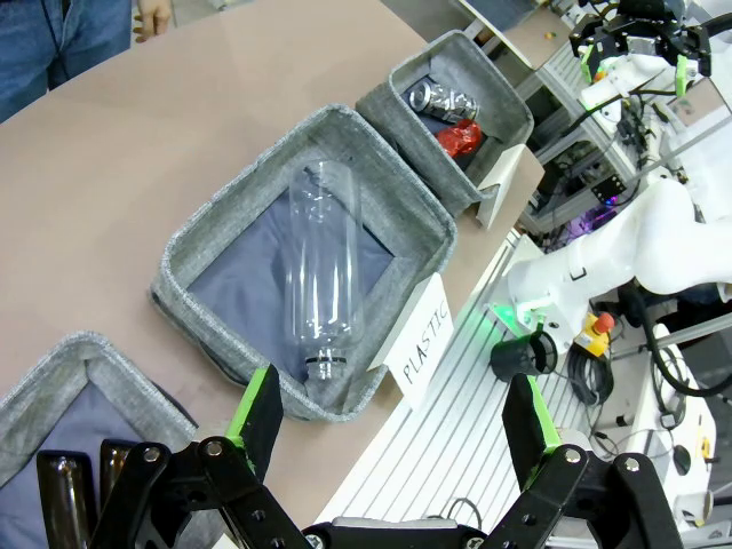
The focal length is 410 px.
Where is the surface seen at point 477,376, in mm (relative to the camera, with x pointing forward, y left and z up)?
(724, -202, -174)

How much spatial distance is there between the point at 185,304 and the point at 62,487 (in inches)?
6.96

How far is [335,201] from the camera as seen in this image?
518mm

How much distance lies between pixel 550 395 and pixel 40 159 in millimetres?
956

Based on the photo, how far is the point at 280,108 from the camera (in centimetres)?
53.8

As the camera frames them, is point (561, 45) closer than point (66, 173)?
No

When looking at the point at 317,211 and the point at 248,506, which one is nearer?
the point at 248,506

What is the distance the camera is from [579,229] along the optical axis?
189.2cm

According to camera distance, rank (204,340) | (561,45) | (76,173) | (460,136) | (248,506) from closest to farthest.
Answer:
(248,506), (204,340), (76,173), (460,136), (561,45)

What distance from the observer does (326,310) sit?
0.468 m

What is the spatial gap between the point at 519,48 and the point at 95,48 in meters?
1.444

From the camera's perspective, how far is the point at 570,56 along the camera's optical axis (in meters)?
1.597

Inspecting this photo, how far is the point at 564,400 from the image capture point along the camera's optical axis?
808 millimetres

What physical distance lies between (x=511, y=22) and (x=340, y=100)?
3.836 feet

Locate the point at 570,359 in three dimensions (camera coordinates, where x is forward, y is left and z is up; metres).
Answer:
(0.843, -0.456, -0.176)

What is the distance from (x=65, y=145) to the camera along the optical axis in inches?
14.96

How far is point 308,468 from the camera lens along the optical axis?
0.408 meters

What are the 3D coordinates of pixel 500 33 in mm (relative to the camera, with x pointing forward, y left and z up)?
(1340, -514, 945)

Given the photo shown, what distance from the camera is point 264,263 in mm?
449

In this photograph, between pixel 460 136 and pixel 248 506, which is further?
pixel 460 136

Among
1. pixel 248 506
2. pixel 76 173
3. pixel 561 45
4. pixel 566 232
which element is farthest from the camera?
pixel 566 232

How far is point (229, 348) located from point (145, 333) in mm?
123

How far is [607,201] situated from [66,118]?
1.953 metres
